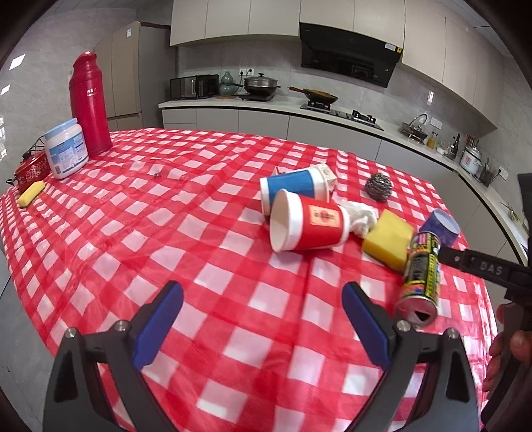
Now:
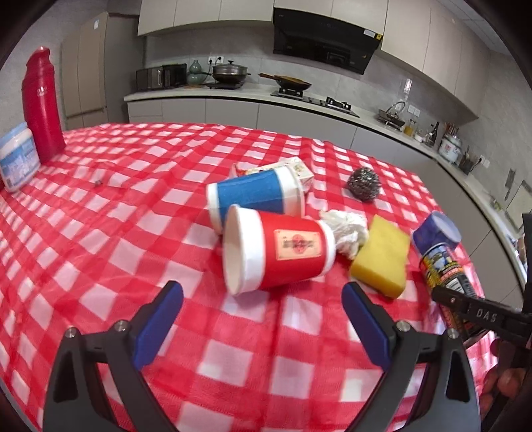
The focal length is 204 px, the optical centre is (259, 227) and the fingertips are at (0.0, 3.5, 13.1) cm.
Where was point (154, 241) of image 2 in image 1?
[215, 218]
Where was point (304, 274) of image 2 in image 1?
[327, 240]
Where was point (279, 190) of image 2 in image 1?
[311, 184]
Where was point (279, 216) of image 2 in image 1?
[311, 199]
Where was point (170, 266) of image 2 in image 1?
[229, 234]
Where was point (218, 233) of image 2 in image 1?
[266, 214]
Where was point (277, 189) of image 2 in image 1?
[310, 183]
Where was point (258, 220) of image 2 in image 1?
[298, 199]
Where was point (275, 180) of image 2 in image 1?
[308, 177]
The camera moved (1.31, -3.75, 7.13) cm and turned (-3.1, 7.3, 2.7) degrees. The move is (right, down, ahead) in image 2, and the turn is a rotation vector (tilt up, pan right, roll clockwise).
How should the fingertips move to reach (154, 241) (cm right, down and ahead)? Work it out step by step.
Match in image 1: (215, 218)
Lens distortion: too large to triangulate
Estimated depth ≈ 19.0 cm
Right of the camera ≈ -10.8 cm
Down from the camera ≈ 1.5 cm
Offset = (right, down, depth) - fingertips = (-10.8, 1.5, 19.0) - (0.0, 3.5, 13.1) = (-10.8, -2.0, 5.9) cm
Between the fingers? no
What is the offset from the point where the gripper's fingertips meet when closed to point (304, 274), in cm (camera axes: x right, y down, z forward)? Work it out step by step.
Match in image 1: (327, 240)
Lens distortion: small
With the camera's turn undone = (327, 240) rotated by (3.1, -7.3, -2.7) degrees = (299, 226)
Disparity in y = 226 - 274 = -48 px
Pixels from centre = 226 - 227 = -1 px
Depth = (focal length × move down - pixels from centre × move ahead) / disparity = (204 × (-3.75) - (-1) × 7.13) / (-48) = (-765 - (-7.13)) / (-48) = -757.87 / (-48) = 15.8 cm
Right of the camera ≈ 3.6 cm
Down from the camera ≈ 3.8 cm
Offset = (right, down, depth) - fingertips = (3.6, 3.8, 15.8) - (0.0, 3.5, 13.1) = (3.6, 0.3, 2.7) cm
Between the fingers? no
